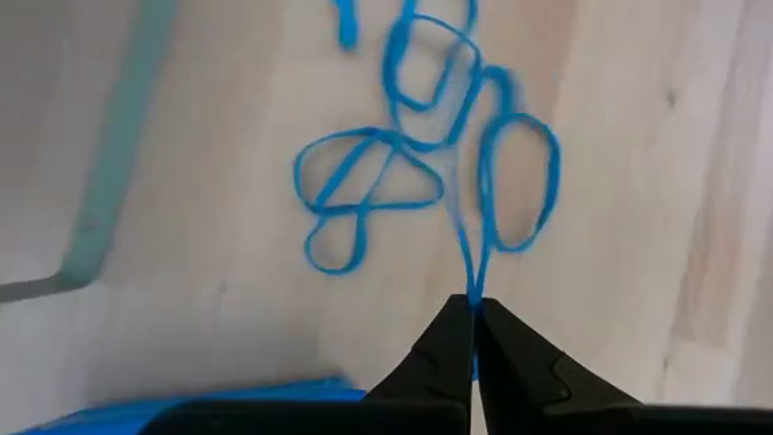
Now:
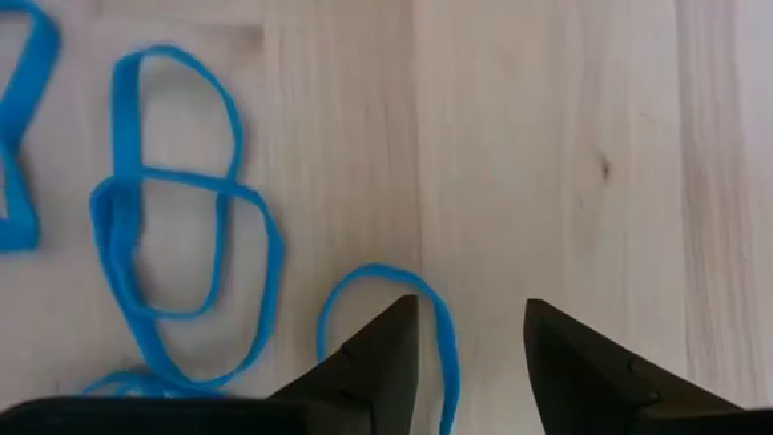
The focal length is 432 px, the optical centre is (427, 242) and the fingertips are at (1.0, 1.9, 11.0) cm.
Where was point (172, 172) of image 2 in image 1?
[433, 19]
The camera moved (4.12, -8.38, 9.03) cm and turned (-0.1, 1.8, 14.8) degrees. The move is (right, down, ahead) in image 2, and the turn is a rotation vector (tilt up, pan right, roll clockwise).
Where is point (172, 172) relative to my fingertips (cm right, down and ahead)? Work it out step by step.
Same point in image 1: (433, 19)
Lens distortion: small
Corrected for the turn = (433, 19) rotated by (0.1, -1.8, -14.8) degrees = (362, 25)
Shift in x = 362 - 172 = 190 px
Pixels from centre = 362 - 427 = -65 px
Depth = (focal length × move right - pixels from centre × move ahead) / shift = (432 × 4.12 - (-65) × 9.03) / 190 = (1779.84 - (-586.95)) / 190 = 2366.79 / 190 = 12.5 cm
Right of the camera = (x - centre x) × depth / focal length = (172 - 427) × 12.5 / 432 = -7.4 cm
Down from the camera = (y - centre y) × depth / focal length = (172 - 242) × 12.5 / 432 = -2.0 cm
From the fingertips = (right, down, depth) - fingertips = (-7.4, -2.0, 12.5) - (1.0, 1.9, 11.0) = (-8.4, -3.9, 1.5) cm
Would the fingertips close on that exact spot? no
